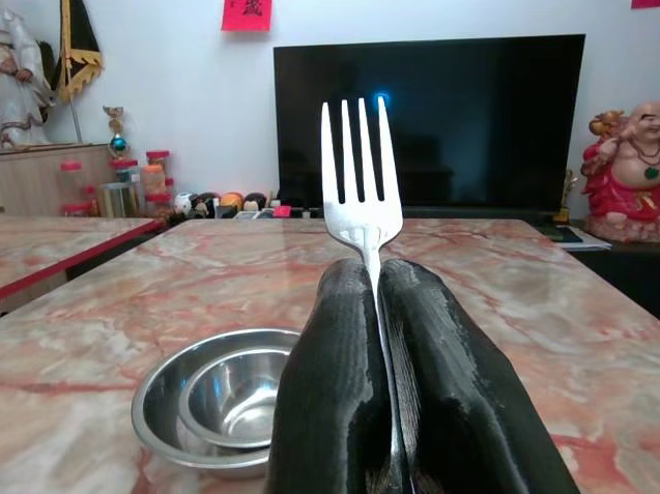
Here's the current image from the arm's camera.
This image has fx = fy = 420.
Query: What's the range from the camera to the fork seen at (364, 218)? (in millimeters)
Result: The camera is 118 millimeters from the fork seen at (364, 218).
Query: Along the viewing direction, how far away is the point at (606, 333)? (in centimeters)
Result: Close to 48.5 centimeters.
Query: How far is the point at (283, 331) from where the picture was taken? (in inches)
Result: Close to 16.4 inches.
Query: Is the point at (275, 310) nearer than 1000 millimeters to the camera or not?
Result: yes
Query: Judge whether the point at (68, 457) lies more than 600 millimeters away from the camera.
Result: no
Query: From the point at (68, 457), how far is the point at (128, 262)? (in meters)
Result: 0.514 meters
